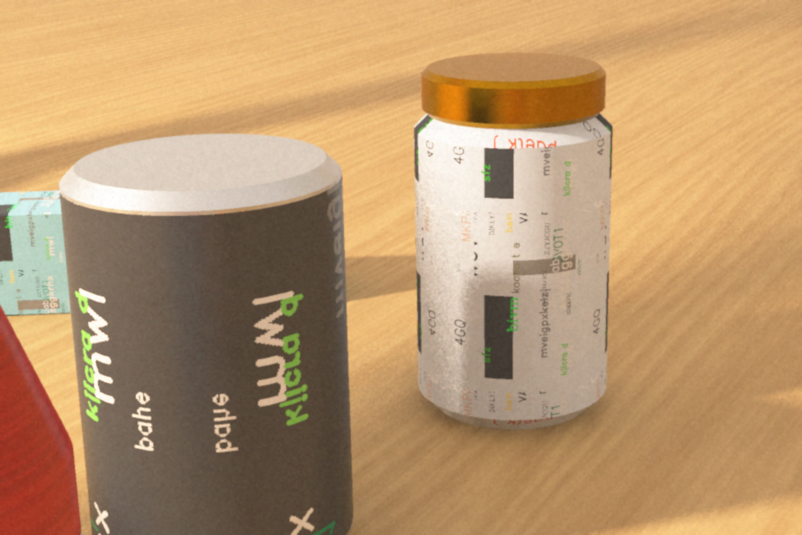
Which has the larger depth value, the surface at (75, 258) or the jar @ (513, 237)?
The jar @ (513, 237).

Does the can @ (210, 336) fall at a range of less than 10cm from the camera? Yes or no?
No.

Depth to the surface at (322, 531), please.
~38.0cm.

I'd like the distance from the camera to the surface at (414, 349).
~54.5cm.

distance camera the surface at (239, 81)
~112.2cm.

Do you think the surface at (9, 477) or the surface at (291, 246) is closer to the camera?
The surface at (9, 477).

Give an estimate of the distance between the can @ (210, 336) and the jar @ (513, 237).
~13.0cm.

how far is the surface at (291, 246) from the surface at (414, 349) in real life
~20.0cm.

